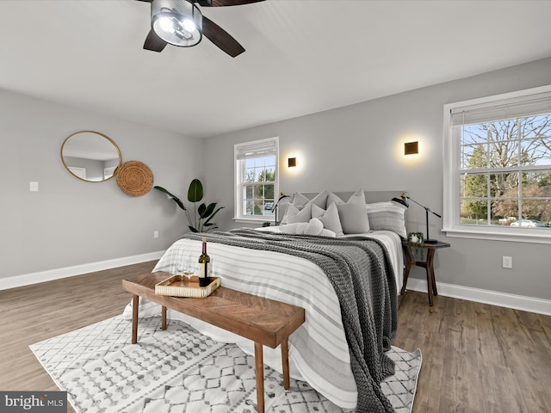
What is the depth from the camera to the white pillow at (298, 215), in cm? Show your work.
Opposite edges: (286, 214), (310, 214)
Real size parallel to the image plane ≈ 28.8 cm
Apparent size = 310 - 286 = 24 px
Focal length ≈ 270 px
Depth = focal length × real size / apparent size = 270 × 28.8 / 24 = 324.0 cm
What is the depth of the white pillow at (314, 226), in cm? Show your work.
Opposite edges: (304, 228), (323, 228)
Real size parallel to the image plane ≈ 19.2 cm
Apparent size = 323 - 304 = 19 px
Depth = focal length × real size / apparent size = 270 × 19.2 / 19 = 272.8 cm
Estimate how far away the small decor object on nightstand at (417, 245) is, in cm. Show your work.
Opposite edges: (415, 232), (418, 261)
Real size parallel to the image plane ≈ 31.2 cm
Apparent size = √((418 - 415)² + (261 - 232)²) = 29 px
Depth = focal length × real size / apparent size = 270 × 31.2 / 29 = 290.5 cm
